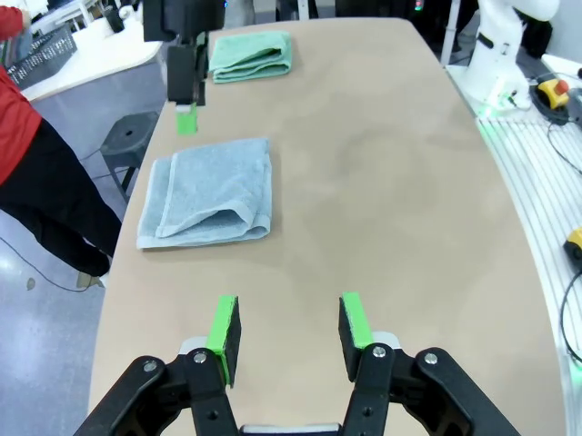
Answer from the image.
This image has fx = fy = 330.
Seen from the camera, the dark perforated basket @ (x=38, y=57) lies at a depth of 32.2 in.
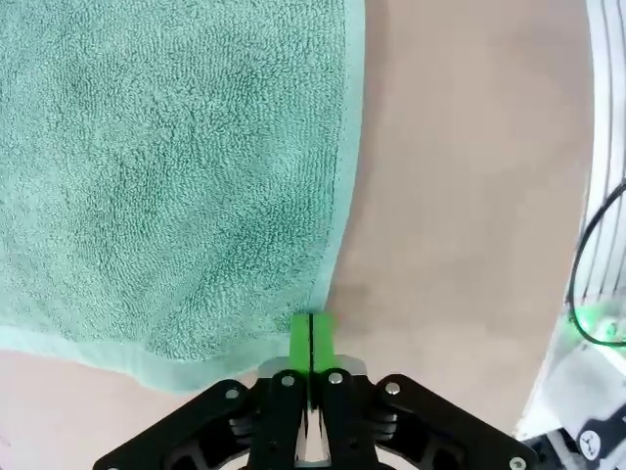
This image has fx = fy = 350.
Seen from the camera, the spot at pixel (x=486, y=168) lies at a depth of 5.3 in.
